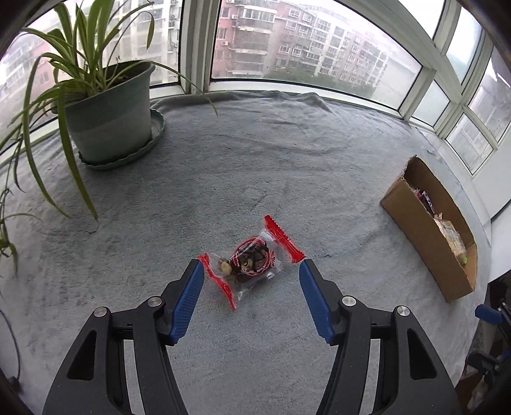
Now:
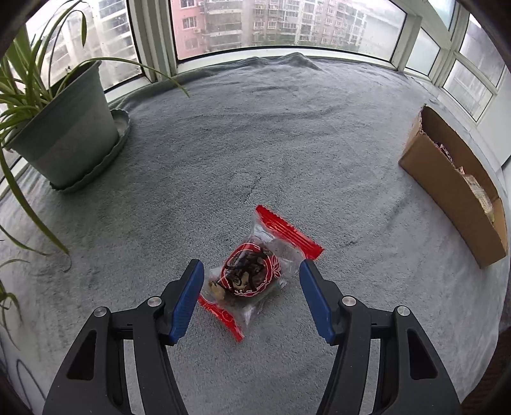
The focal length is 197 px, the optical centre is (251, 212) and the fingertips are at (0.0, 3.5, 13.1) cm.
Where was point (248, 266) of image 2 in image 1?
[254, 254]
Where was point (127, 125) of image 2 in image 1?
[162, 127]
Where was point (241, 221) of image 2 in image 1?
[246, 224]
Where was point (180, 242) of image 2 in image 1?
[197, 230]
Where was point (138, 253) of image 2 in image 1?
[159, 232]
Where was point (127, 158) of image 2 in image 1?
[158, 154]
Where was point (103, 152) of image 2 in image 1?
[139, 144]
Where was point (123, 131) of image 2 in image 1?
[156, 130]
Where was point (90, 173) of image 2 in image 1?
[124, 158]
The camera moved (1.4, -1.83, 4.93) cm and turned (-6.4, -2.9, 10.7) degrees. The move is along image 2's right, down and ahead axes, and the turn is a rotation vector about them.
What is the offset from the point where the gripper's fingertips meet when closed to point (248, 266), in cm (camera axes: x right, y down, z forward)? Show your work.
In image 1: (254, 254)
Lens distortion: small
With the camera's turn undone = (254, 254) rotated by (6.4, 2.9, -10.7) degrees = (269, 229)
Shift in y = 229 - 266 = -37 px
Pixels from centre = 229 - 212 = 17 px
Depth = (focal length · move down - pixels from centre · move ahead) / shift = (197 · (-1.83) - 17 · 4.93) / (-37) = (-360.51 - 83.81) / (-37) = -444.32 / (-37) = 12.0 cm
Right of the camera = (x - centre x) · depth / focal length = (248 - 251) · 12.0 / 197 = -0.2 cm
Down from the camera = (y - centre y) · depth / focal length = (266 - 212) · 12.0 / 197 = 3.3 cm
From the fingertips = (right, down, depth) - fingertips = (-0.2, 3.3, 12.0) - (0.0, 3.5, 13.1) = (-0.2, -0.2, -1.1) cm
Between the fingers? yes
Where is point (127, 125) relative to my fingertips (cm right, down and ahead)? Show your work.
In image 1: (162, 127)
Lens distortion: too large to triangulate
Estimated depth ≈ 19.9 cm
Right of the camera ≈ -16.0 cm
Down from the camera ≈ -11.1 cm
From the fingertips = (right, down, depth) - fingertips = (-16.0, -11.1, 19.9) - (0.0, 3.5, 13.1) = (-16.0, -14.6, 6.8) cm
Between the fingers? no
